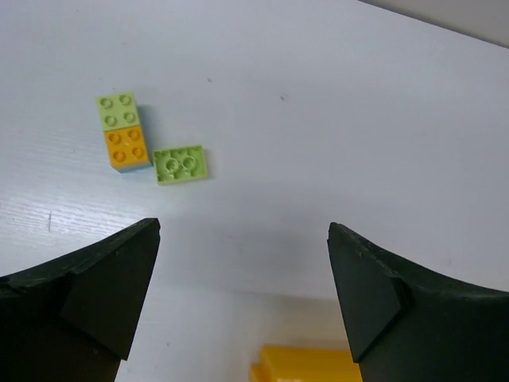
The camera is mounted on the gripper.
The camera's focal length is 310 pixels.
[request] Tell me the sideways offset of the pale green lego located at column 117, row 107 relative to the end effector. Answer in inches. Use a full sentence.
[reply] The lateral shift required before the jaws line up with the pale green lego located at column 117, row 107 is 4.6 in to the left.
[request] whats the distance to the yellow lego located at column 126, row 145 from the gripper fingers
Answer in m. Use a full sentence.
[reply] The gap from the gripper tips to the yellow lego located at column 126, row 145 is around 0.175 m.
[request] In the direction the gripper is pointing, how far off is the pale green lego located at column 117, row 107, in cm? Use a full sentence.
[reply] In the pointing direction, the distance still to close between the jaws and the pale green lego located at column 117, row 107 is 15.0 cm.
